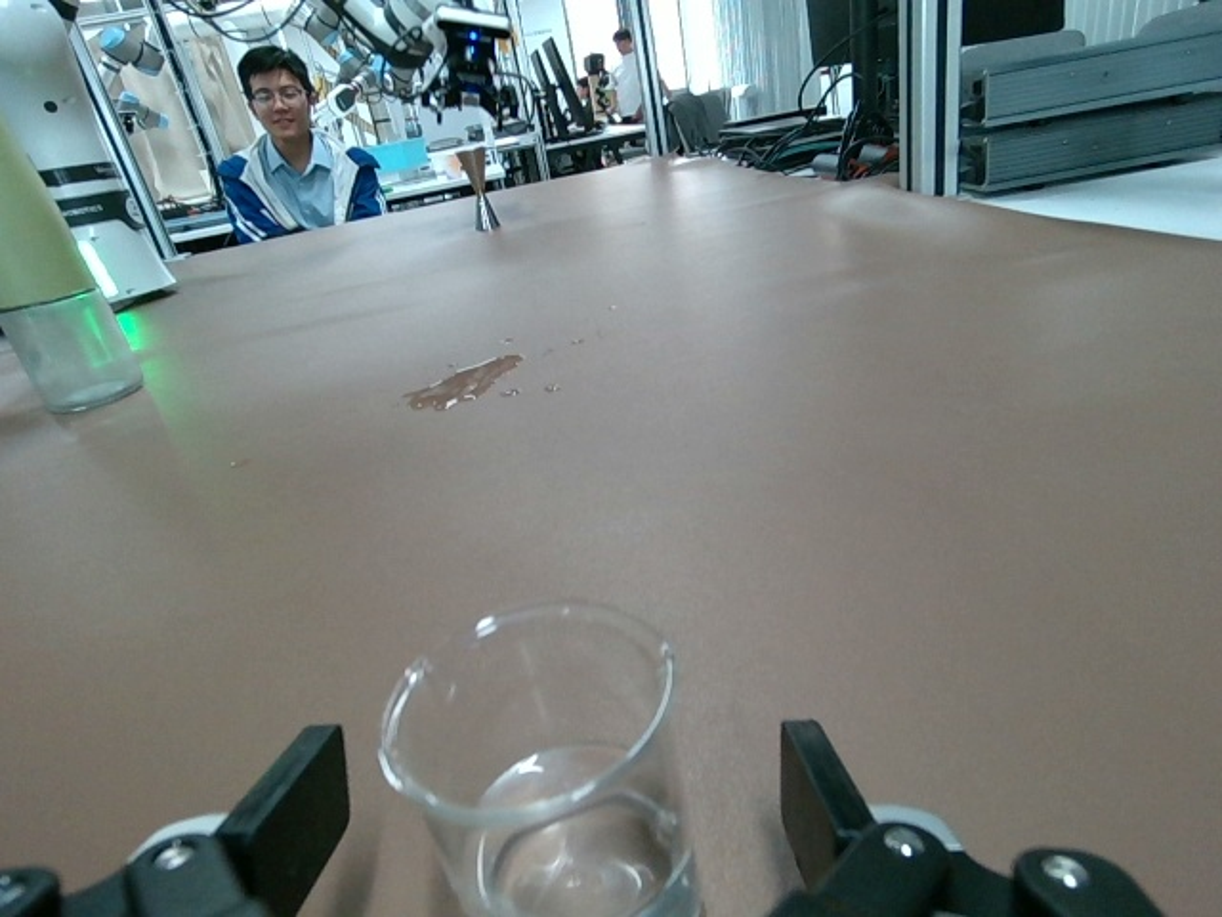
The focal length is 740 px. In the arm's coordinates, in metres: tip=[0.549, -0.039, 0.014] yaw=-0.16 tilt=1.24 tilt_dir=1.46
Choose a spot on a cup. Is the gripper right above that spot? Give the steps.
Cup: pixel (527, 730)
Going straight down, the gripper lands at: (579, 778)
Offset right in the picture ~ -0.015 m
Offset up in the picture ~ 0.025 m
Picture right, in the arm's axes = (cos(yaw), sin(yaw)) = (cos(-0.16), sin(-0.16)) = (0.987, -0.159)
Picture up, in the arm's axes = (-sin(yaw), cos(yaw)) = (0.159, 0.987)
Move = offset right * picture right + offset up * picture up = -0.015 * (0.987, -0.159) + 0.025 * (0.159, 0.987) = (-0.011, 0.027) m
Goal = tip + move = (0.549, -0.039) + (-0.011, 0.027) = (0.538, -0.012) m
Distance to move = sqrt((-0.011)**2 + 0.027**2) = 0.029 m
Lined up (within 0.02 m)? 0.029 >= 0.02, so no
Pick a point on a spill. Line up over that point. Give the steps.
Spill: pixel (468, 383)
Going straight down, the gripper lands at: (579, 778)
Offset right in the picture ~ -0.082 m
Offset up in the picture ~ 0.326 m
Picture right, in the arm's axes = (cos(yaw), sin(yaw)) = (cos(-0.16), sin(-0.16)) = (0.987, -0.159)
Picture up, in the arm's axes = (-sin(yaw), cos(yaw)) = (0.159, 0.987)
Move = offset right * picture right + offset up * picture up = -0.082 * (0.987, -0.159) + 0.326 * (0.159, 0.987) = (-0.029, 0.335) m
Goal = tip + move = (0.549, -0.039) + (-0.029, 0.335) = (0.520, 0.296) m
Distance to move = sqrt((-0.029)**2 + 0.335**2) = 0.336 m
Lined up already (within 0.02 m)? 0.336 >= 0.02, so no
